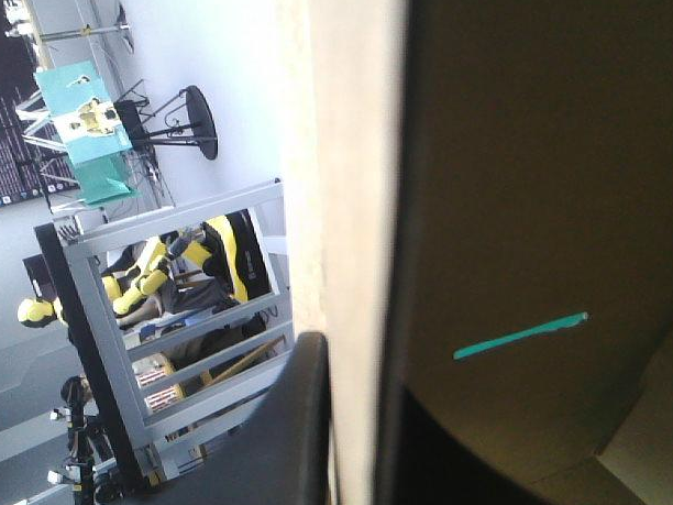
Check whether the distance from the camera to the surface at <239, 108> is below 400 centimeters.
yep
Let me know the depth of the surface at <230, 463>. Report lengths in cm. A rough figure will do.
7 centimeters
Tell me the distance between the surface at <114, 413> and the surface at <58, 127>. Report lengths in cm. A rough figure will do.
220 centimeters
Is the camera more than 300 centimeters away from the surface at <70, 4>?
yep
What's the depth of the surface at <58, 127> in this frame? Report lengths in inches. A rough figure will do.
123 inches
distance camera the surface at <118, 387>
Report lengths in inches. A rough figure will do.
62 inches
